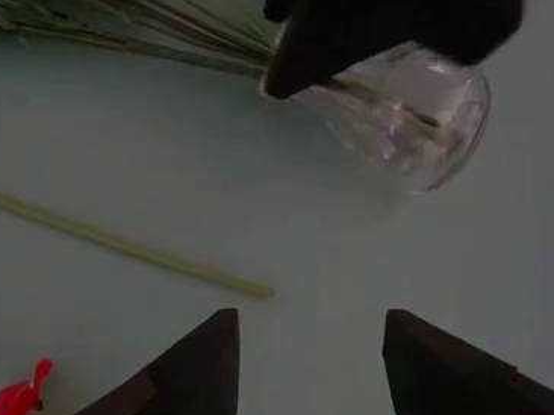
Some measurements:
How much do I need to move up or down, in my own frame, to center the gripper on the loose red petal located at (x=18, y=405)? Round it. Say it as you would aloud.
three inches down
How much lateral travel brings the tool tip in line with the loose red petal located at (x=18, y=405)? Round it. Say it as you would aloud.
four inches left
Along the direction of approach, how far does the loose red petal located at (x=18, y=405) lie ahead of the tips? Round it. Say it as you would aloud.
three inches
